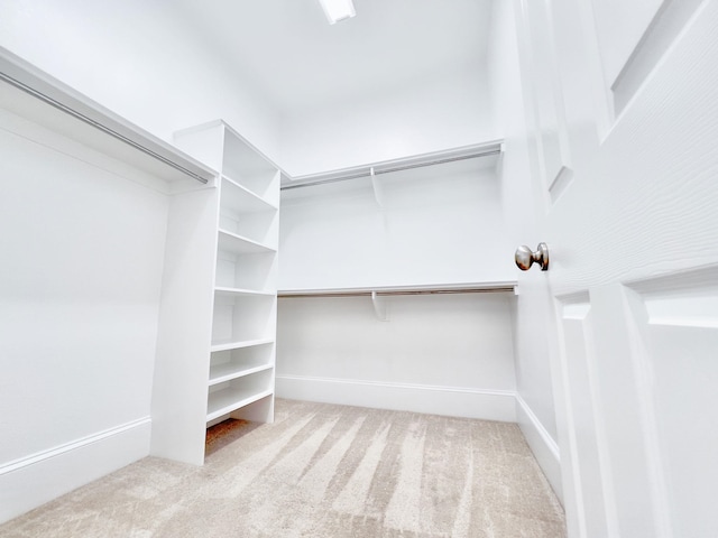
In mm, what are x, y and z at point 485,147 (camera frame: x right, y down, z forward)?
(839, -810, 1865)

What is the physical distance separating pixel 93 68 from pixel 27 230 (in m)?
0.87

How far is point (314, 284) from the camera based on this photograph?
98.4 inches

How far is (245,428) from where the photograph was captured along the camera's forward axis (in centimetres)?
178

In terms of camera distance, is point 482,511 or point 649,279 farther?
point 482,511

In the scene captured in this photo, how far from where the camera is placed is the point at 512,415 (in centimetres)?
185

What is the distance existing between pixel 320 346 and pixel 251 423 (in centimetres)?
73

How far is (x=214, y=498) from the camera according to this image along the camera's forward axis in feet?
3.66

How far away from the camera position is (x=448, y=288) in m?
1.80

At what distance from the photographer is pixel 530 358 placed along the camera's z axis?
4.84 feet

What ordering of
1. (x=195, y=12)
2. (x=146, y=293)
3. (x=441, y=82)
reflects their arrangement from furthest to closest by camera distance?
(x=441, y=82) > (x=195, y=12) > (x=146, y=293)

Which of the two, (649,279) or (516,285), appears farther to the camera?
(516,285)

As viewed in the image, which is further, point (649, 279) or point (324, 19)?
point (324, 19)

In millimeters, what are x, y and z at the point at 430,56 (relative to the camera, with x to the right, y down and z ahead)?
(574, -1713, 2260)

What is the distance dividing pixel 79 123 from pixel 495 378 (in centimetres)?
261

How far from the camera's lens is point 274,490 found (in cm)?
116

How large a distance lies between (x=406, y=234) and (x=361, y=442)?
1.50 m

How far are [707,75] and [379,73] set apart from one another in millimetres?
2684

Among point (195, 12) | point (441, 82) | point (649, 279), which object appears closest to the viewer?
point (649, 279)

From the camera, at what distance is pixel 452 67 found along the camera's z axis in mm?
2340

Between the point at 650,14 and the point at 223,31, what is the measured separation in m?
2.66

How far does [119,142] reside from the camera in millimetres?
1273

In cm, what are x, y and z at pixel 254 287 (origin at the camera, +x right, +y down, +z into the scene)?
(-75, 13, 201)
